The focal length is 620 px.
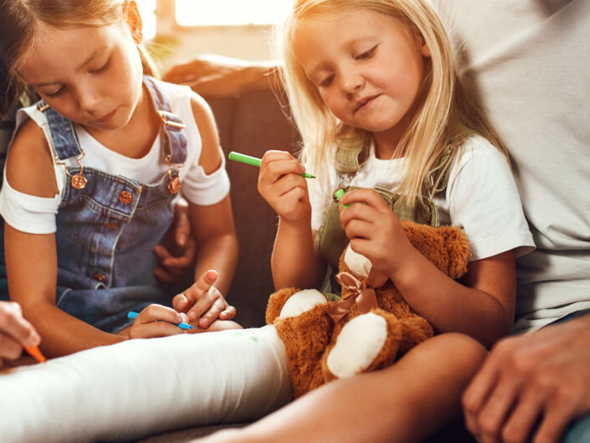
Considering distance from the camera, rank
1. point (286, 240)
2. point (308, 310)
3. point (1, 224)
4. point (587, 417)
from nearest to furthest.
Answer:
point (587, 417), point (308, 310), point (286, 240), point (1, 224)

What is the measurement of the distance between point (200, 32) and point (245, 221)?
2186 mm

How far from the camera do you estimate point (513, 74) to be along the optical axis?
0.95 meters

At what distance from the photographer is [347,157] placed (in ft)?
3.55

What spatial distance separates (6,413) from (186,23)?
3.04m

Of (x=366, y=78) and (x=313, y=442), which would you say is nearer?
(x=313, y=442)

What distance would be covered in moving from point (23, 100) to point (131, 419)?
0.78 m

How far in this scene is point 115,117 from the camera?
40.3 inches

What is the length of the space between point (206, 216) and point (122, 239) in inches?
7.5

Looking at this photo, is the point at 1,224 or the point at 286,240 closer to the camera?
the point at 286,240

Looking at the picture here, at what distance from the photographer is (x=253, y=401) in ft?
2.49

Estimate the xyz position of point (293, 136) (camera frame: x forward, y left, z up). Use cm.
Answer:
(141, 0, 19)

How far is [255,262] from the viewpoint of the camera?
1.37m

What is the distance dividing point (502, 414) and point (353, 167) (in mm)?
553

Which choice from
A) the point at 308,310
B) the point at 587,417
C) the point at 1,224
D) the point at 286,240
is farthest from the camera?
the point at 1,224

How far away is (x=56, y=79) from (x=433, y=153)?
1.94 feet

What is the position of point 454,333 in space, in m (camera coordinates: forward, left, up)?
(0.73, -0.18, -0.13)

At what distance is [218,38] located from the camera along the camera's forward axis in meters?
3.30

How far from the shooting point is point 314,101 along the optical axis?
3.72 ft

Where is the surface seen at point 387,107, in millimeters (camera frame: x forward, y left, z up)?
(958, -139, 174)

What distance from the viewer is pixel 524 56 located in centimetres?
93

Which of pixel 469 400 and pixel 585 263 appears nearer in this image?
pixel 469 400

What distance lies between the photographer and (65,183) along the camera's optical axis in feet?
3.52
